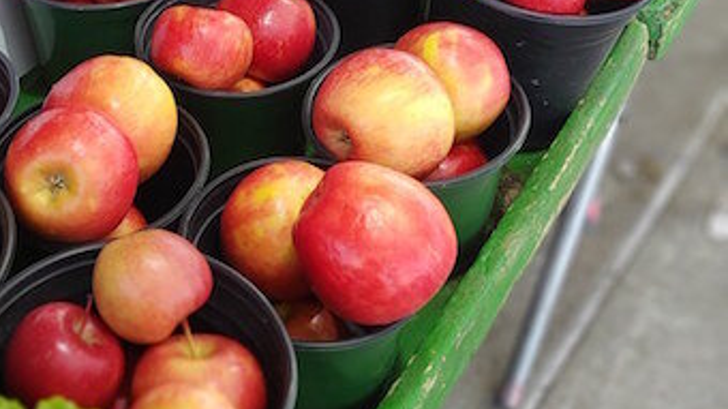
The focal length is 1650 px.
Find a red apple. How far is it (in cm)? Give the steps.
Position in the image: (373, 243)
Edges: (322, 180), (425, 303)
Apparent size = √((425 - 322)² + (303 - 180)²) = 160 px
Actual size ≈ 8.5 cm
Depth = focal length × actual size / apparent size = 1650 × 8.5 / 160 = 87.7 cm
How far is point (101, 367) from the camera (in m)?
0.83
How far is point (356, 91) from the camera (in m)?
0.97
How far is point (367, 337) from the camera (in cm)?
87.3
